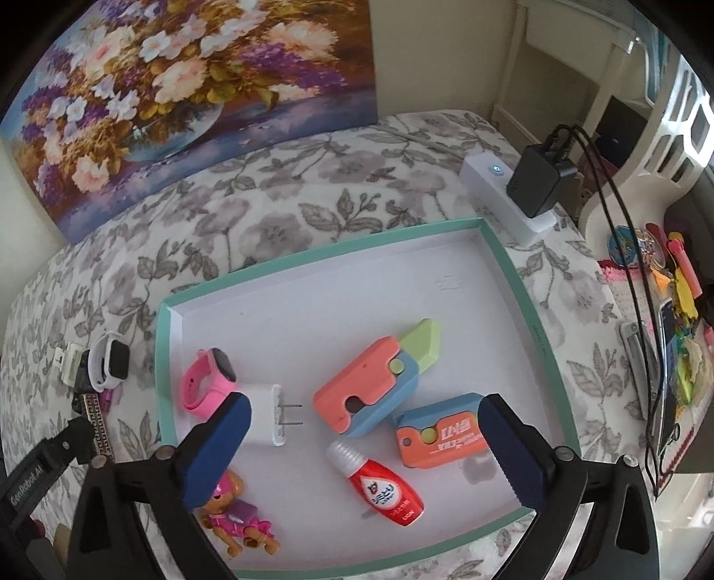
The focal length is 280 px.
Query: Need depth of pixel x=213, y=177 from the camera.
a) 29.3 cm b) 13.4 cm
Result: a) 29.3 cm
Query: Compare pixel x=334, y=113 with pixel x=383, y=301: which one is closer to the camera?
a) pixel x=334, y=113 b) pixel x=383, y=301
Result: b) pixel x=383, y=301
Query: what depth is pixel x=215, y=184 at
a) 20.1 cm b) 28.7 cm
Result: b) 28.7 cm
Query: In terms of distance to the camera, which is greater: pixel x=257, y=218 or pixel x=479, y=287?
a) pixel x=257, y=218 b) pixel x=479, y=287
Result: a) pixel x=257, y=218
